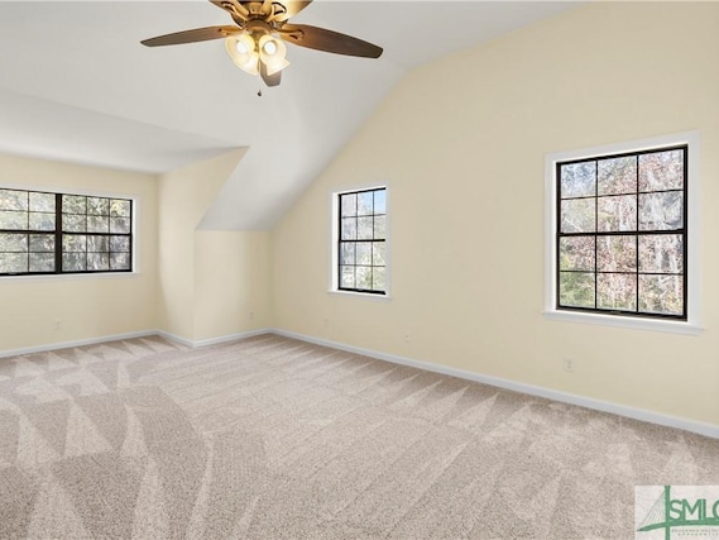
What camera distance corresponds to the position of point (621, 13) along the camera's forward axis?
3161 millimetres

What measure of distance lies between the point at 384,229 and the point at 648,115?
9.33 ft

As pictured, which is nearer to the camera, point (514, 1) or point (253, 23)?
point (253, 23)

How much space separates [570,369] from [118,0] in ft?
14.7

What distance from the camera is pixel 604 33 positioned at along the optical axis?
3.24m

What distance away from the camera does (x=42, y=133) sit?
4.01 metres

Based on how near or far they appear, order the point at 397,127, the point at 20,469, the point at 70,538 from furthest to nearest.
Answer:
1. the point at 397,127
2. the point at 20,469
3. the point at 70,538

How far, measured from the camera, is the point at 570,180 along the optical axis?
354cm

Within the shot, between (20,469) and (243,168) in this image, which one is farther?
(243,168)

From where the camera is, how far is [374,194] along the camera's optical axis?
517 centimetres

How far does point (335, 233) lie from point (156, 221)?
2.92m

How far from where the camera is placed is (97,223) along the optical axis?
5.73 meters

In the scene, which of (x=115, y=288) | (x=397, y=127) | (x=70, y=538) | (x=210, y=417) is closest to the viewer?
(x=70, y=538)

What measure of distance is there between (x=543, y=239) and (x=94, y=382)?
15.1 ft

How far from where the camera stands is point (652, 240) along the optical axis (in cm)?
319

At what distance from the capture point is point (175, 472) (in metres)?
2.42

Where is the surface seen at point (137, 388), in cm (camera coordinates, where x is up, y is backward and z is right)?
(-115, -386, -216)

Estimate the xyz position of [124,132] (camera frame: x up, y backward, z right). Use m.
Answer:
(1.39, -3.99, -2.37)

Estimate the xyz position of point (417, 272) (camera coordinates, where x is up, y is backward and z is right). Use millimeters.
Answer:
(-28, -4542, 666)

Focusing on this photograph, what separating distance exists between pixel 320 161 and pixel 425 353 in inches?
112

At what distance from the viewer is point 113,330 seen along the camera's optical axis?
19.2ft

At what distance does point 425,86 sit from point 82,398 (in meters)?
4.62

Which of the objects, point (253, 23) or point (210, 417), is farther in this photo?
point (210, 417)
